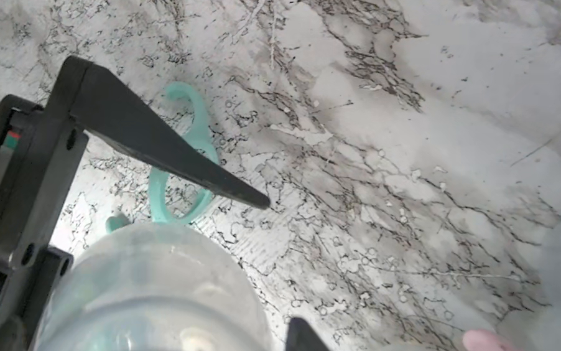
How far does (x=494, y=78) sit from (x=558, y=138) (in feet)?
0.180

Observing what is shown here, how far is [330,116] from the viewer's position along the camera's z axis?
36.4 cm

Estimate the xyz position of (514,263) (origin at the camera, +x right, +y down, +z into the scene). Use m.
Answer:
(0.152, 0.052, 0.363)

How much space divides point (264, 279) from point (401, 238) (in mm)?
105

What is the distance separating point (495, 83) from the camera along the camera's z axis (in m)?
0.371

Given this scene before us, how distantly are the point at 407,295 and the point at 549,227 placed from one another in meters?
0.105

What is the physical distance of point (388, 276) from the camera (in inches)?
14.10

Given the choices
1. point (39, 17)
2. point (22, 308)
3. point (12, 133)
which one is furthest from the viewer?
point (39, 17)

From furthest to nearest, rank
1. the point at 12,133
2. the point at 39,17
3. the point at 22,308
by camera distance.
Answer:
the point at 39,17, the point at 22,308, the point at 12,133

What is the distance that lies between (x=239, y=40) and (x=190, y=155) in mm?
232

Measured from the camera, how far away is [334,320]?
0.355m

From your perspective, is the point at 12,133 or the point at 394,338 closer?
the point at 12,133

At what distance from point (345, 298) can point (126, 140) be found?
0.252 meters

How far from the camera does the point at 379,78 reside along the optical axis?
0.367 meters

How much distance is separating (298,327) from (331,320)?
26.4 cm

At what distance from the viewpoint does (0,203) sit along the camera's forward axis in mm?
125

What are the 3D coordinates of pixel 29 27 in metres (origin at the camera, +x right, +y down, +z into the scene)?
(-0.246, -0.135, 0.355)

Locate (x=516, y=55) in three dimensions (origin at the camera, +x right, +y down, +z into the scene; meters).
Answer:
(0.170, -0.089, 0.373)

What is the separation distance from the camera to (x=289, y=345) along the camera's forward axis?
10.4cm

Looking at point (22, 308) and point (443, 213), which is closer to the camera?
point (22, 308)

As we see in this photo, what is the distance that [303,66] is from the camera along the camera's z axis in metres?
0.365

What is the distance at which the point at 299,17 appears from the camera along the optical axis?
368 millimetres
